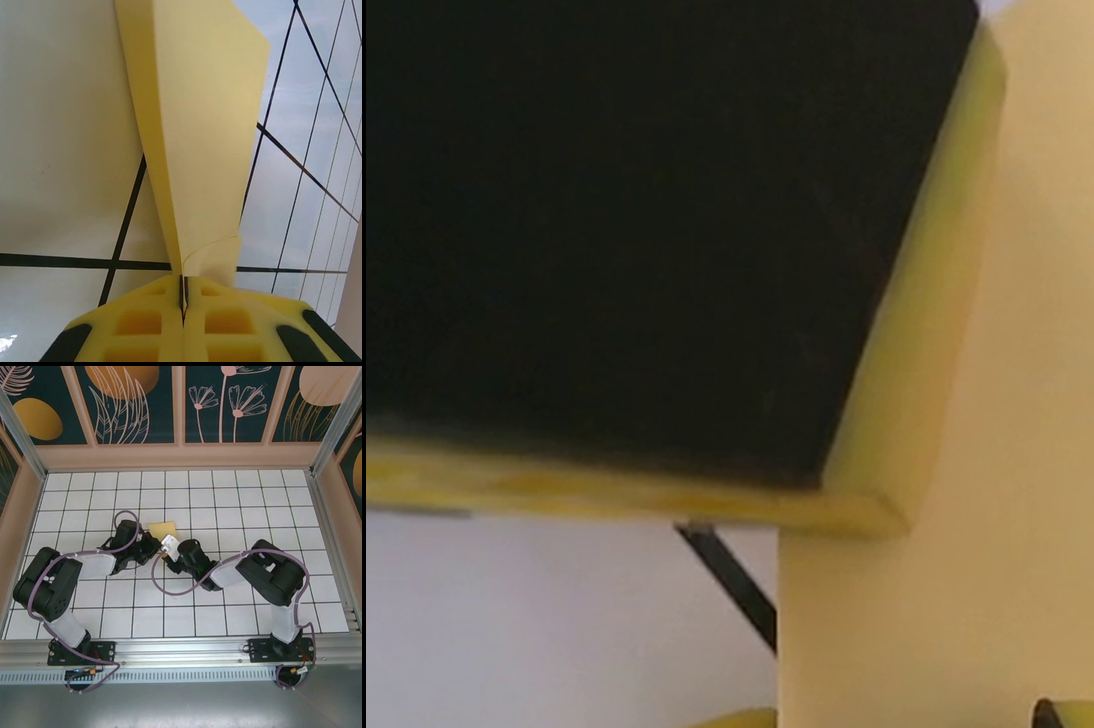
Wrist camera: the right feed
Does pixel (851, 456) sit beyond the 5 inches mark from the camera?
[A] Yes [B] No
B
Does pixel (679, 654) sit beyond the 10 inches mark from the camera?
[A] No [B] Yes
A
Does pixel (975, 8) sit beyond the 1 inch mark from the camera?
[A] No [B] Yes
B
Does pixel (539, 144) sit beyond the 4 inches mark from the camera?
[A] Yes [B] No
B
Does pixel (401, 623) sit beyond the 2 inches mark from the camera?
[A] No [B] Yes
B
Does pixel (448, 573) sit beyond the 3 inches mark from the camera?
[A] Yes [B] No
A
